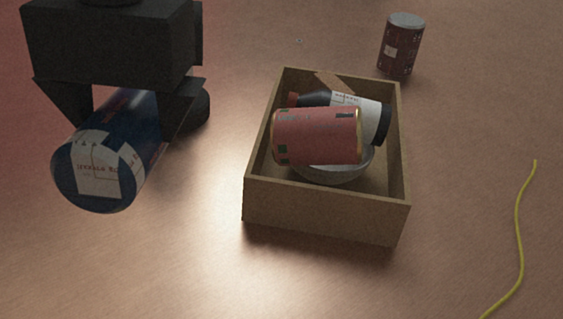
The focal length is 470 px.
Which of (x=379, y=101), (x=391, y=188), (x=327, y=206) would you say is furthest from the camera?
(x=379, y=101)

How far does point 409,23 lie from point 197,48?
443 millimetres

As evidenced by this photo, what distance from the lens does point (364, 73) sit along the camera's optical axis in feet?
3.123

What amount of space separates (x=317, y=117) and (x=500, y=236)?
0.297 meters

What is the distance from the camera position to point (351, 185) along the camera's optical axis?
67.0 cm

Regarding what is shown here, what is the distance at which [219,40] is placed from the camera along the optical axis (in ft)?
3.319

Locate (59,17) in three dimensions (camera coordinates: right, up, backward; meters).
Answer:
(-0.140, 0.089, -0.292)

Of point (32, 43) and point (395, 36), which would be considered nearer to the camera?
point (32, 43)

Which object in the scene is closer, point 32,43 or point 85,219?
point 32,43

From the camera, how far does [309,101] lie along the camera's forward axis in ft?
2.083

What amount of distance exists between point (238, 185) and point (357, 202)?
182 millimetres

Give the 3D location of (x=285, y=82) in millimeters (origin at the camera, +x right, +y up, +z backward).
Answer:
(7, 132, -800)

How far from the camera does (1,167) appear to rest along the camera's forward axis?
63.6 cm

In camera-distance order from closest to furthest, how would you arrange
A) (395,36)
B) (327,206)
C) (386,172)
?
(327,206) → (386,172) → (395,36)

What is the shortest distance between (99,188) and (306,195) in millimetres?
290

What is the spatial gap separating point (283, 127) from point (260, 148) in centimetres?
7.2

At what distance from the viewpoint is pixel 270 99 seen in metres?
0.697

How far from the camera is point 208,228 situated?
0.585m

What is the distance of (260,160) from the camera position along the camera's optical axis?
2.119 ft

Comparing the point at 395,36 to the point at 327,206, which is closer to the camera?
the point at 327,206

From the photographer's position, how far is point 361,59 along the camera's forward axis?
3.285 ft

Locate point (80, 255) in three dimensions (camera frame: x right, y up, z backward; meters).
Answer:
(-0.233, -0.111, -0.534)

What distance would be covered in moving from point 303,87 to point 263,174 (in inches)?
8.03
